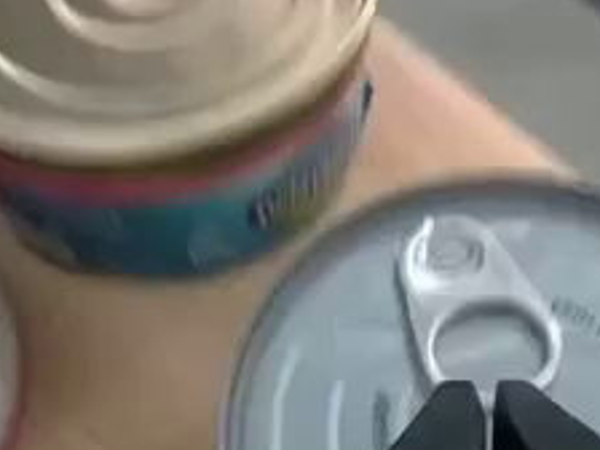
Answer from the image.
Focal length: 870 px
Looking at this photo, what's the depth of the point at <293, 145> (cm)?
The point at <293, 145> sits about 14.8 cm away.

Which sits in front relative to the camera, the gold-topped can near <124, 22> or the point at <421, 111>?
The gold-topped can near <124, 22> is closest.

How much farther than the point at <140, 137> is the point at <204, 325> from the camera (cm)?
Approximately 2.9 cm.

Estimate the distance between the camera and the point at <349, 204>. Report lengths in cm.
Roughly 17.8 cm.

For this image, determine the depth of the point at <553, 70>. Report lengths in cm.
I'd say 159.4 cm.

What is the direct line distance between the point at <293, 145> and the point at <553, 70> (cm)?
Looks like 154.6 cm.

The point at <223, 95> is how far from the camera (cm)?
Depth: 14.0 cm.

how far is it the point at <140, 137> to the gold-topped can near <124, 22>
Report lengths in cm.
It's about 2.8 cm.

